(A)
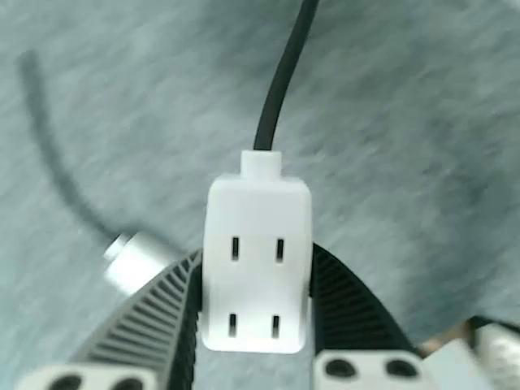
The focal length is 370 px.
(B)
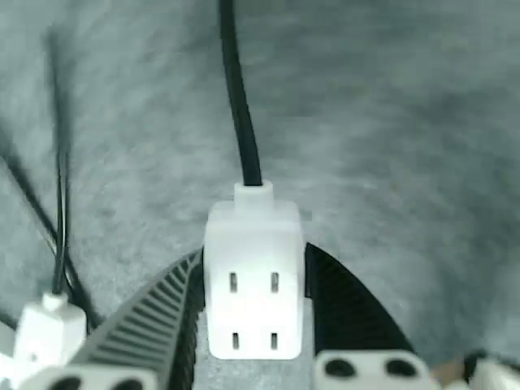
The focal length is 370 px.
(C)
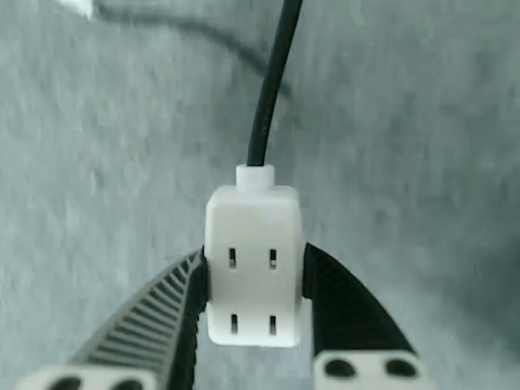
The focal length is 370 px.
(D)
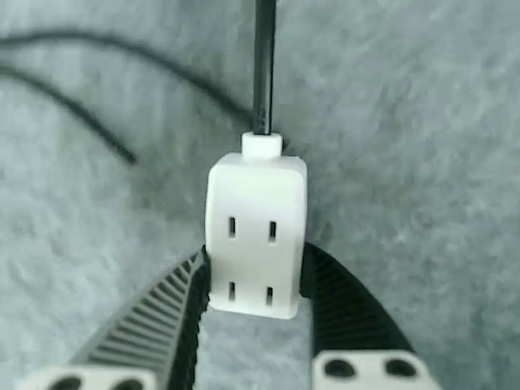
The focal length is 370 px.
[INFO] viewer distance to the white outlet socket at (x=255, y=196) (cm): 10
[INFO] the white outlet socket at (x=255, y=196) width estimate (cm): 3
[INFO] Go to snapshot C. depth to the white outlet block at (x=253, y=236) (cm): 11
